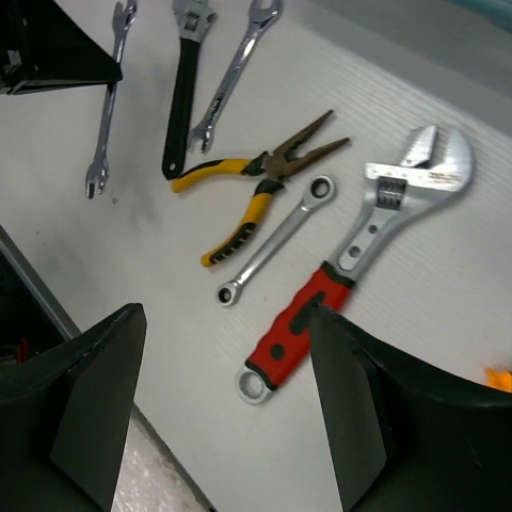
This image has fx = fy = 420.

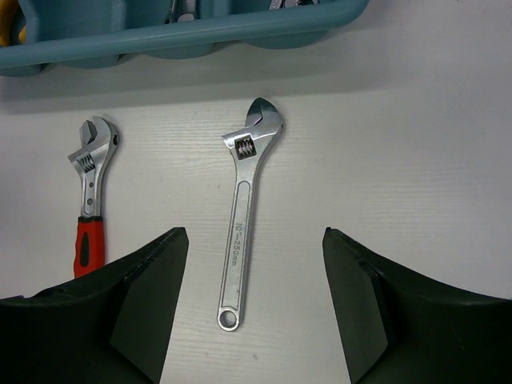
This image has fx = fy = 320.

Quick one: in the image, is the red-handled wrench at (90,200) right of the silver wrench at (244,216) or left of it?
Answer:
left
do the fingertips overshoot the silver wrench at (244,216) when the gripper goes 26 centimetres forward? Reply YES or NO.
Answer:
YES
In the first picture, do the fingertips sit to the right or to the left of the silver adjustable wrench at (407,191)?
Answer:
left
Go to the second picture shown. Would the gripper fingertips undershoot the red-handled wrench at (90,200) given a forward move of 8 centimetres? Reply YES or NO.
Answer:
YES
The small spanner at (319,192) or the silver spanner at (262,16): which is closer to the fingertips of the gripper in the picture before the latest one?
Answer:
the small spanner
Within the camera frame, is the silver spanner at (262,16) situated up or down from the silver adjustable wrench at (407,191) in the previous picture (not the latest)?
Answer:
up
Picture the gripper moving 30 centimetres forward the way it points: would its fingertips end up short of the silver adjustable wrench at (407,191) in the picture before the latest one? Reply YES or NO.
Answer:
NO
